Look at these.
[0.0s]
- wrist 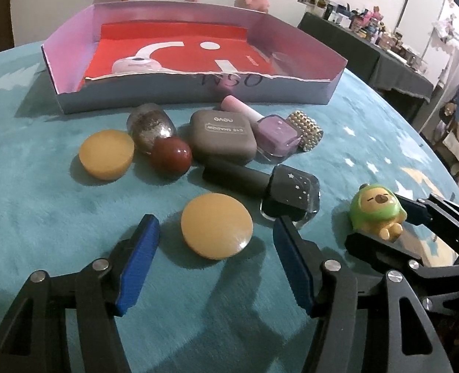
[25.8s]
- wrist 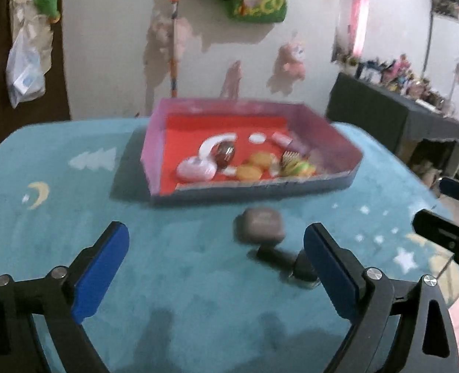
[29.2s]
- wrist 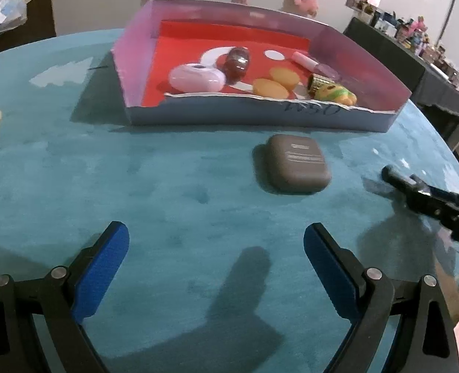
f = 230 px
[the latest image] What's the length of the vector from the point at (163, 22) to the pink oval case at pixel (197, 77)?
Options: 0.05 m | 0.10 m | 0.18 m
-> 0.18 m
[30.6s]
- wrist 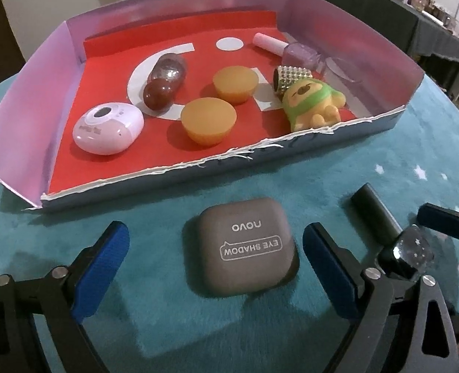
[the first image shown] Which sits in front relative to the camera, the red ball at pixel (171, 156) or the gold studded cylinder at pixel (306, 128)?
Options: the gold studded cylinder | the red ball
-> the red ball
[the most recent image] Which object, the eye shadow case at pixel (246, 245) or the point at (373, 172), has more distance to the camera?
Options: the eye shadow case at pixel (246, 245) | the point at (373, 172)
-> the point at (373, 172)
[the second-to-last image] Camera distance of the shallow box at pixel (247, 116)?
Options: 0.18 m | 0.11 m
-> 0.18 m
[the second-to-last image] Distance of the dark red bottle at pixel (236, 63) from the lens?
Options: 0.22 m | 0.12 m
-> 0.22 m
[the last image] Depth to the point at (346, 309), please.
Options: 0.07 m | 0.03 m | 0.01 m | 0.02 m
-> 0.07 m
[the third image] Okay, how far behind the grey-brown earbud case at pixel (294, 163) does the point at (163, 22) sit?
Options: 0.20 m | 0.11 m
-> 0.11 m
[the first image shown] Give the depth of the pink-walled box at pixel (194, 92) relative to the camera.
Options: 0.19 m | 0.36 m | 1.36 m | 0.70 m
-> 0.19 m
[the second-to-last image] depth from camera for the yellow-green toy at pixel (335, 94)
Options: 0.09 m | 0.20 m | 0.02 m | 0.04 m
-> 0.20 m
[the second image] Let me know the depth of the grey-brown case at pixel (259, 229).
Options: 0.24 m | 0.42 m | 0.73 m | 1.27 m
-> 0.24 m
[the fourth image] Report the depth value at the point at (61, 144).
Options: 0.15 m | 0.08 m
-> 0.15 m
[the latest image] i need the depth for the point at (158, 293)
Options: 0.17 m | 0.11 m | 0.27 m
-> 0.11 m
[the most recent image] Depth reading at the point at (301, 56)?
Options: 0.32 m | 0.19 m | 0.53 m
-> 0.19 m
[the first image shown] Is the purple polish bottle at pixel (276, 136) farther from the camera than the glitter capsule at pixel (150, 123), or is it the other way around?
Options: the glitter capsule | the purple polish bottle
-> the purple polish bottle
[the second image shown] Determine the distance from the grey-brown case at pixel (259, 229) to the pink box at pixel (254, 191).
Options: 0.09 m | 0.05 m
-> 0.05 m
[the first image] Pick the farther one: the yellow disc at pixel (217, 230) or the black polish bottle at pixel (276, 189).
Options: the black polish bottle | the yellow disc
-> the black polish bottle
